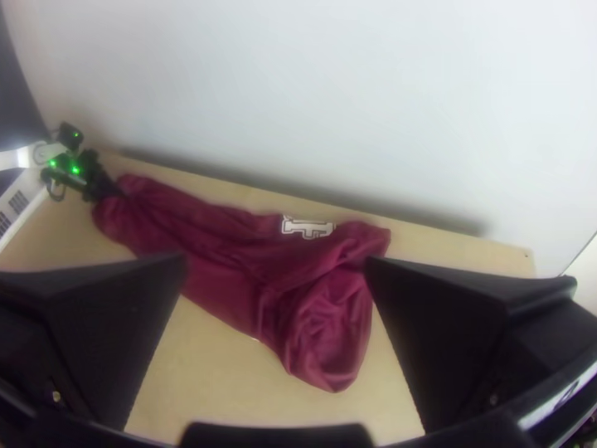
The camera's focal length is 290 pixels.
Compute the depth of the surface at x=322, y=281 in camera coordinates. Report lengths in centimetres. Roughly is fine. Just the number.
39
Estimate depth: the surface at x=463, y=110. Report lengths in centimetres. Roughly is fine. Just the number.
41
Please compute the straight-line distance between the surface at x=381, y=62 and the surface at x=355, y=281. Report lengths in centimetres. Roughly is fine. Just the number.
35
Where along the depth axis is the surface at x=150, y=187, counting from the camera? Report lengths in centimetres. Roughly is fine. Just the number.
59
